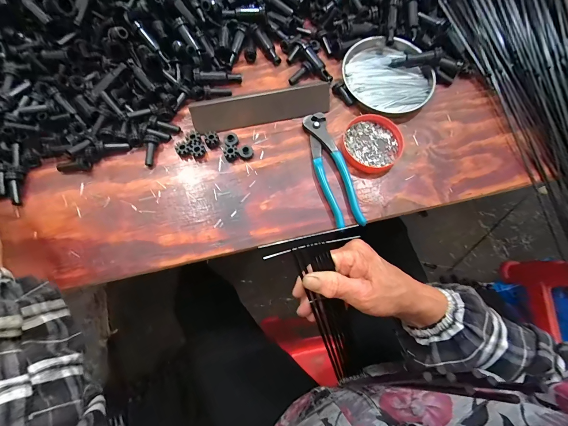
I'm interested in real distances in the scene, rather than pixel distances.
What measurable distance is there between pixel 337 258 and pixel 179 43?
0.362 m

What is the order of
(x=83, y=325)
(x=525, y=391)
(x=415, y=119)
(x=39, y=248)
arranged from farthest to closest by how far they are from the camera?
(x=83, y=325) → (x=415, y=119) → (x=39, y=248) → (x=525, y=391)

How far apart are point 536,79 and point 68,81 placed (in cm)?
66.8

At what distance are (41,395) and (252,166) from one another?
0.962ft

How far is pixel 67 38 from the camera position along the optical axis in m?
0.383

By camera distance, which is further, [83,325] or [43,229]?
[83,325]

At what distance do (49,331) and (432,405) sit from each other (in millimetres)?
328

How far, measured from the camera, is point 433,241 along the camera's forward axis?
3.717 feet

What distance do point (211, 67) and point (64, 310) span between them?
0.356 m

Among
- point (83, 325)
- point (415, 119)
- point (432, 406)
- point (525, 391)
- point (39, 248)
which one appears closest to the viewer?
point (432, 406)

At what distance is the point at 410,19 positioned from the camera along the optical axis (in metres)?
0.441

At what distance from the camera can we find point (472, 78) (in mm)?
435

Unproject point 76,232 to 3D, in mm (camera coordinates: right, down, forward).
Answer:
(-250, 23, 333)

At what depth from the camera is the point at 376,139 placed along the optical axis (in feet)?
1.274

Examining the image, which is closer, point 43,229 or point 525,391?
point 525,391

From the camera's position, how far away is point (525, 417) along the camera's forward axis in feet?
0.618

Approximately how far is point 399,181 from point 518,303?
91.1 cm

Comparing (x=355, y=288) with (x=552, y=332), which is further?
(x=552, y=332)

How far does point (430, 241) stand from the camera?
1.133 m

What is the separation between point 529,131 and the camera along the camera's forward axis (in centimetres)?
40.1

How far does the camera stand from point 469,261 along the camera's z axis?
110.9 cm

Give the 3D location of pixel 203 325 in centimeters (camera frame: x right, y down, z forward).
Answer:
(-15.1, 21.2, 52.1)

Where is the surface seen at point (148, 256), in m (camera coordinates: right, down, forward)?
(-0.160, 0.051, 0.328)
